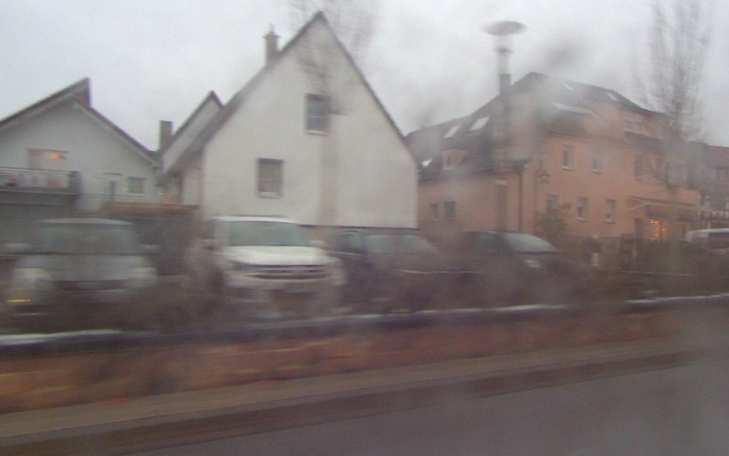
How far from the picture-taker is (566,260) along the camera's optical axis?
7664mm

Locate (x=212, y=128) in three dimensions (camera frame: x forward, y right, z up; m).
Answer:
(19.66, -5.24, 3.30)

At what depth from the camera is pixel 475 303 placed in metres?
6.50

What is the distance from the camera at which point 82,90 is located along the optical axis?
31.9m

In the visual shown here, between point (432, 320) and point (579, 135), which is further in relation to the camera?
point (579, 135)

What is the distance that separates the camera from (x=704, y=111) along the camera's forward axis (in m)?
16.5

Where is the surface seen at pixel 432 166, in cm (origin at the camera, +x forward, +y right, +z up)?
(3653, 437, 381)

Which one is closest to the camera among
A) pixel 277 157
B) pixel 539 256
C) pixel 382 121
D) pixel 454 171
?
pixel 539 256

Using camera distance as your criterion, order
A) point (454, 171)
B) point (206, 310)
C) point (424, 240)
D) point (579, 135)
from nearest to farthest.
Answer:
point (206, 310), point (424, 240), point (579, 135), point (454, 171)

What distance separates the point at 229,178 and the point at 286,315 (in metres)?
15.1

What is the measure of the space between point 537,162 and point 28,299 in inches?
1068

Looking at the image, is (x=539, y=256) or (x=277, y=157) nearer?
(x=539, y=256)

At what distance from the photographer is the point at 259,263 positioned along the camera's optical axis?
7.78 m

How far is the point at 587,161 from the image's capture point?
103 feet

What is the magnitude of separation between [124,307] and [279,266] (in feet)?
6.65

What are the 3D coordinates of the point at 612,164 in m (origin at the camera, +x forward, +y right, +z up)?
(32.54, 14.16, 3.44)

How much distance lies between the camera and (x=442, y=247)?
7262 mm

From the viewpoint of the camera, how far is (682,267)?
31.0 feet

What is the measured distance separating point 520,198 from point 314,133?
1261cm

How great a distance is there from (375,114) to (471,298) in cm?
1647

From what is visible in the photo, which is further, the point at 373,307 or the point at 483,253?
the point at 483,253

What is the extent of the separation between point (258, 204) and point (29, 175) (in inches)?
684

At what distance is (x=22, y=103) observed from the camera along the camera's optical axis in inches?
1150
